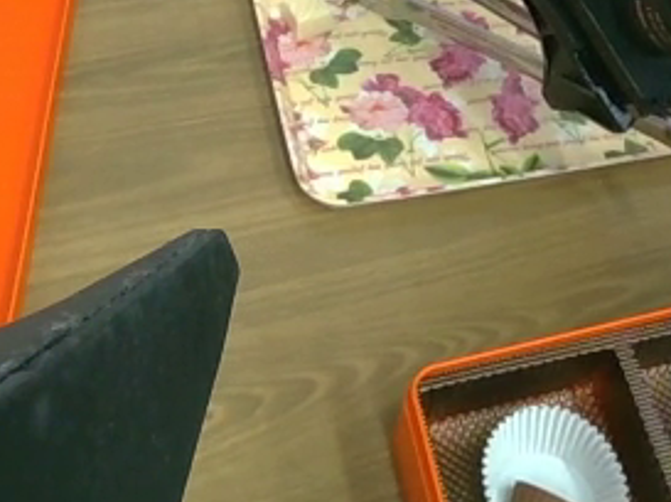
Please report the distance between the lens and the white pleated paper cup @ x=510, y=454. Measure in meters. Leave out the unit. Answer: 0.447
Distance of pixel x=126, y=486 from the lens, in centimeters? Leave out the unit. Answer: 12.1
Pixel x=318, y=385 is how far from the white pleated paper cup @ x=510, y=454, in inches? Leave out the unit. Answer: 3.8
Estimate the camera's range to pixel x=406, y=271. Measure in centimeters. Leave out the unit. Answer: 51.2
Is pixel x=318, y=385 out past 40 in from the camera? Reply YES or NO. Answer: NO
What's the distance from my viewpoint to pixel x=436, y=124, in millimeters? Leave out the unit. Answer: 559
